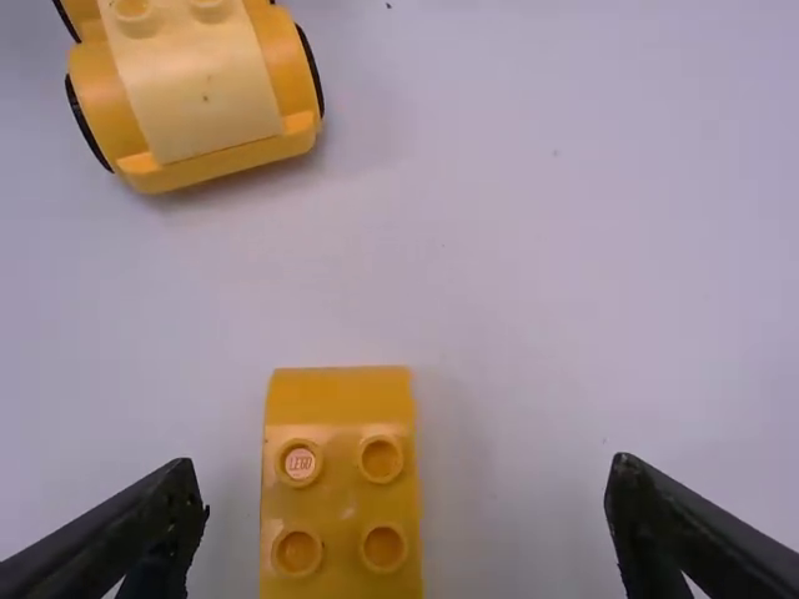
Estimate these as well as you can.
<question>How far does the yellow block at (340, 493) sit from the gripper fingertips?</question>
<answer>about 1.3 cm</answer>
